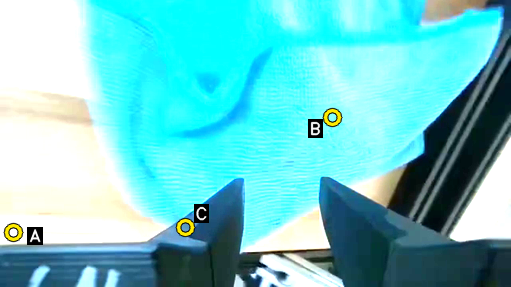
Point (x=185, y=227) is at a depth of 6.5 cm.
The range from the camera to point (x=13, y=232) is 13.1 cm.
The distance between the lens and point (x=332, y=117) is 15.3 cm.
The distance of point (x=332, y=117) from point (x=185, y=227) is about 11.4 cm.
